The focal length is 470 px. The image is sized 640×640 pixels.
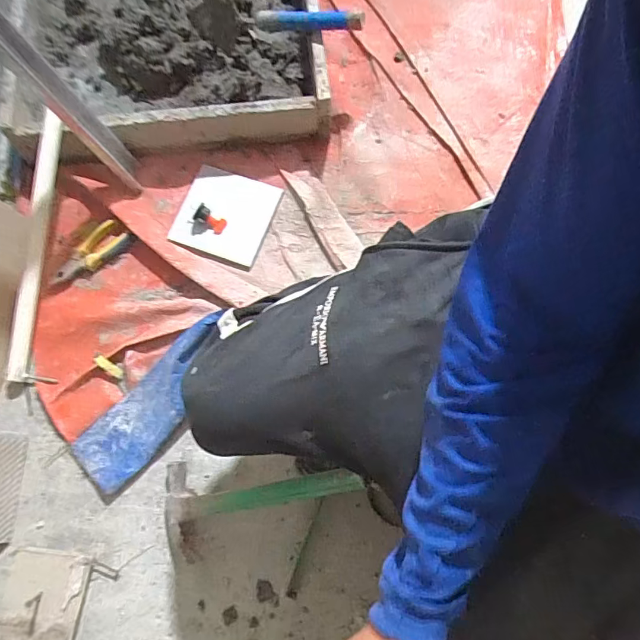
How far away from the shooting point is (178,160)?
2.601 ft

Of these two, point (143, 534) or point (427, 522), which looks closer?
point (427, 522)

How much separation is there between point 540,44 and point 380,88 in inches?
12.27

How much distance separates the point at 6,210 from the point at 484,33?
2.899ft

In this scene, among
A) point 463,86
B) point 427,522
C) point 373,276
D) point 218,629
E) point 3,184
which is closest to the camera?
point 427,522

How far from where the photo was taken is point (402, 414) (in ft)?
1.41

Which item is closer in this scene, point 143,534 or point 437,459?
point 437,459

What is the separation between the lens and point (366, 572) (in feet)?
2.11

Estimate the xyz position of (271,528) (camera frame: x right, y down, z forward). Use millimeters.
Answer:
(-68, 290, 657)

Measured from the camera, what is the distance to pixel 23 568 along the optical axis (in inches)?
23.64

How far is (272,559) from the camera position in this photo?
2.122ft

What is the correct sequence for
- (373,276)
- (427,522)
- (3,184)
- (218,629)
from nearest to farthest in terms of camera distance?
(427,522), (373,276), (218,629), (3,184)

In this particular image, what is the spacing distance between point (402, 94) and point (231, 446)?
0.70m

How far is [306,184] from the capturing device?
2.606 ft

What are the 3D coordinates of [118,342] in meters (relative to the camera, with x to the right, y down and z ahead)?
(-0.309, 0.034, 0.723)

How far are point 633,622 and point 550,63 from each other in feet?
2.89

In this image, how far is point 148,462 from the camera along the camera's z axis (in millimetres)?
674

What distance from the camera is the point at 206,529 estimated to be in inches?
25.56

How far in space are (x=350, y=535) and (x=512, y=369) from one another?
17.56 inches

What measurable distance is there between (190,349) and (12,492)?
315mm

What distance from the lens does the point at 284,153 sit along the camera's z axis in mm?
798

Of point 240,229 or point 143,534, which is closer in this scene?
point 143,534

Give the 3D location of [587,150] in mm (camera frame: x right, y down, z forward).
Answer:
(140, -88, 246)
